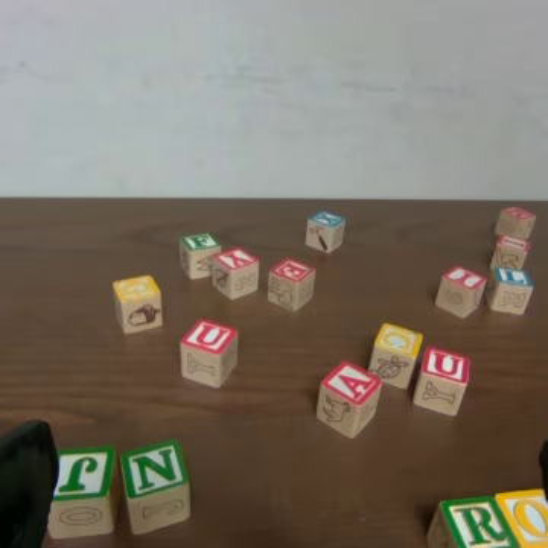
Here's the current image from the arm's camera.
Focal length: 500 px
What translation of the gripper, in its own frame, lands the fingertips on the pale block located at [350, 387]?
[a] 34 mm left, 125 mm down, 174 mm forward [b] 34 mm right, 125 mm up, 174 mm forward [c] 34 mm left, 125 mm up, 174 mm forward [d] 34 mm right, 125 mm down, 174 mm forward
d
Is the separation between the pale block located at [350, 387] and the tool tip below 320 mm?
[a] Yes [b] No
a
